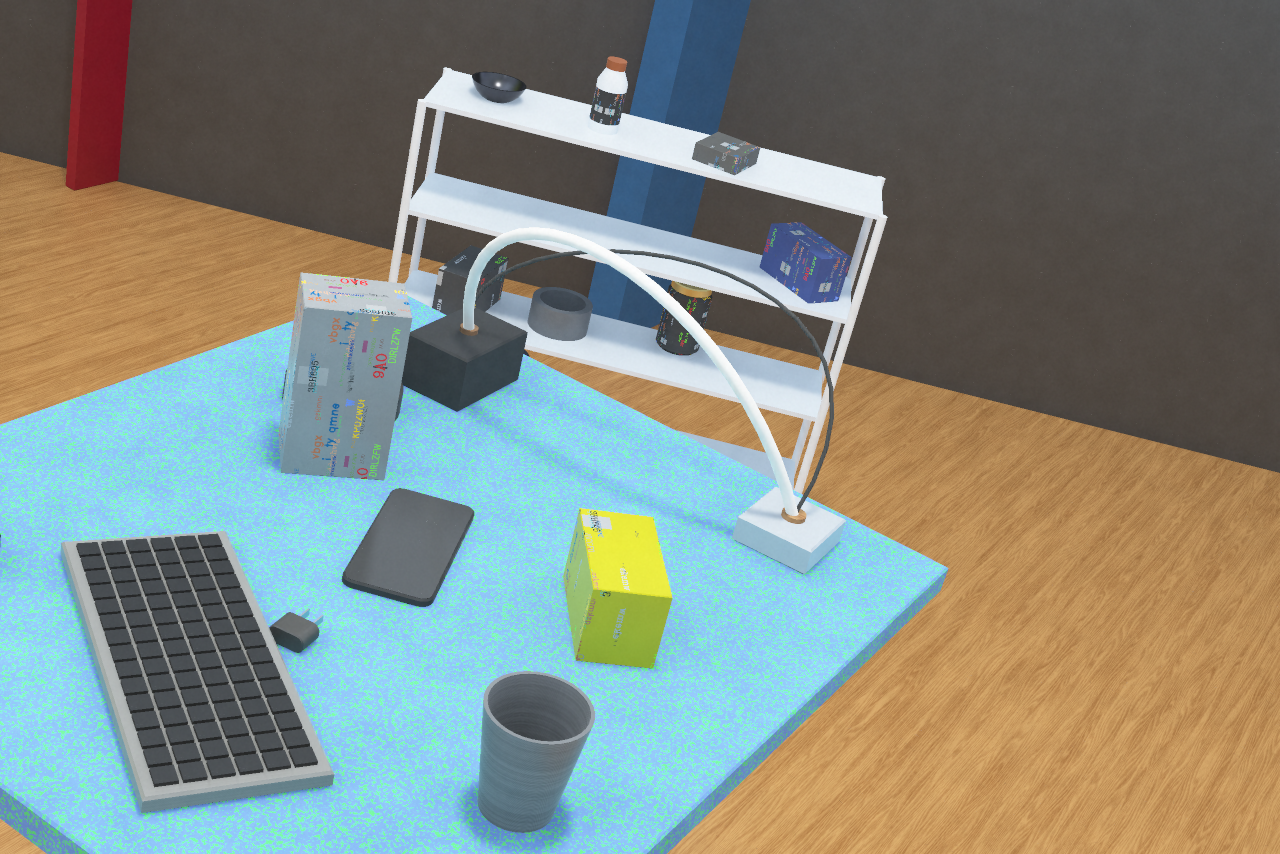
[request] I need the actual distance from the box at (343,376) to the cup at (524,764), not the on-screen one. Report lengths in centimeters. Roughly is fine. Don't use digits.
[reply] forty-seven centimetres
[request] Camera distance of the cup at (524,764) in centimeters? Roughly is fine. Don't use digits.
[reply] one hundred thirteen centimetres
[request] Could you estimate how far the phone at (409,547) is from the camera in centimeters? Roughly is fine. Don't use digits.
[reply] one hundred forty-three centimetres
[request] How far off is the charger at (295,631) from whoever took this picture in centimeters? Roughly is fine. Don't use digits.
[reply] one hundred twenty-nine centimetres
[request] does the camera sit more than 200 centimetres from the surface at (298,191)
[reply] yep
[request] Report the point-to-point distance between the charger at (295,631) and the phone at (409,547). Report lengths in centimeters. Roughly is fine. Don't use digits.
[reply] seventeen centimetres
[request] How far does the box at (343,376) lie from the point of view of this shot in centimeters? Roughly is fine. Don't use digits.
[reply] one hundred forty-seven centimetres
[request] I need to know which is nearer the camera, the surface at (956,550) or the surface at (512,711).
[reply] the surface at (512,711)
